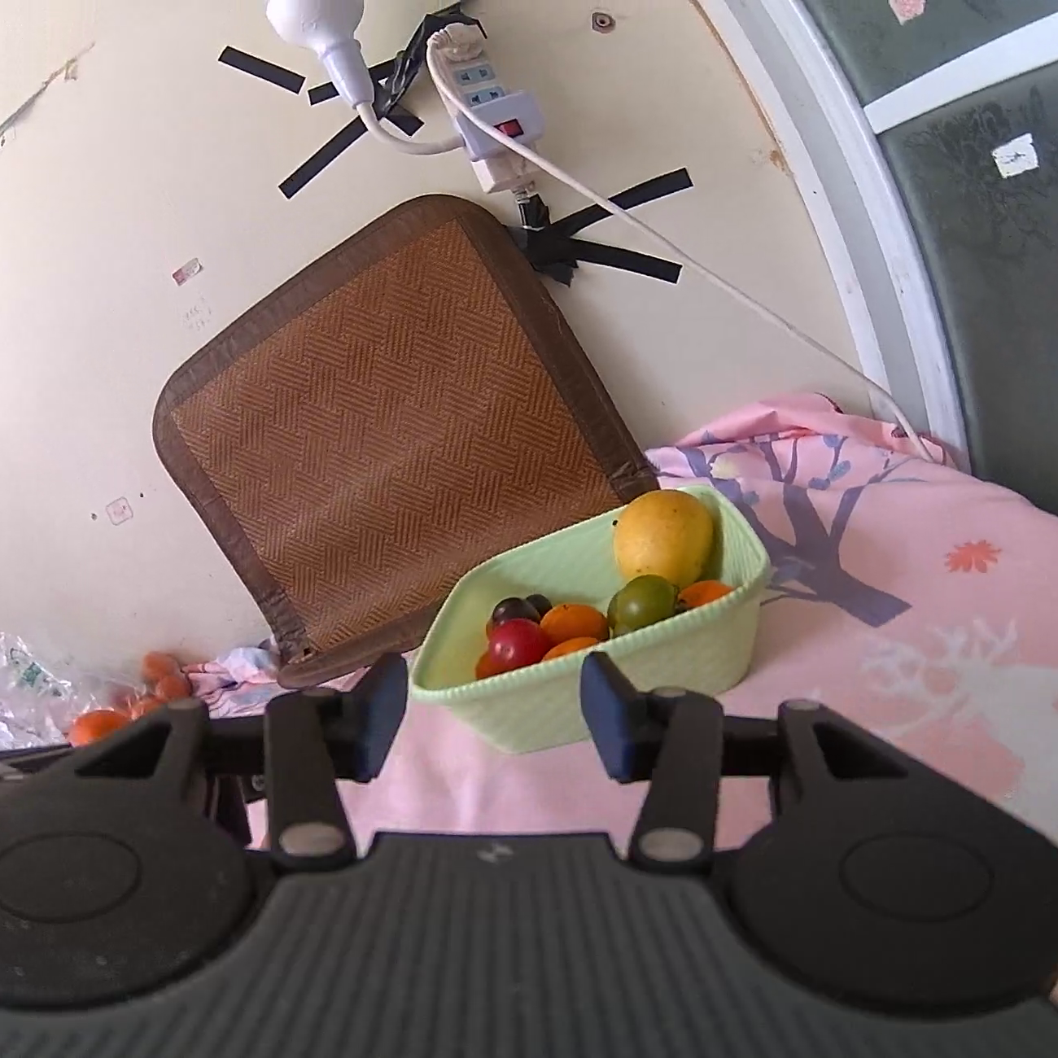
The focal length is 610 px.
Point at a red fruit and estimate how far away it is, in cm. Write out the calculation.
Location: (515, 644)
Edge pixels: (490, 657), (542, 631)
Apparent size = sqrt((542 - 490)^2 + (657 - 631)^2) = 58 px
Actual size ≈ 2.8 cm
Distance from the camera = focal length * actual size / apparent size = 610 * 2.8 / 58 = 29.4 cm
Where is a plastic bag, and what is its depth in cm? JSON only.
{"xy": [23, 703], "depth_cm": 51.8}
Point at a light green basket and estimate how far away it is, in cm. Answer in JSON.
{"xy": [525, 710], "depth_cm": 25.6}
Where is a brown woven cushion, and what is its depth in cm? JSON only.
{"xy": [407, 413], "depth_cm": 51.4}
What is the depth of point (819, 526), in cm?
33.3
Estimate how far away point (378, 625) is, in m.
0.545
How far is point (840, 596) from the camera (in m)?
0.270
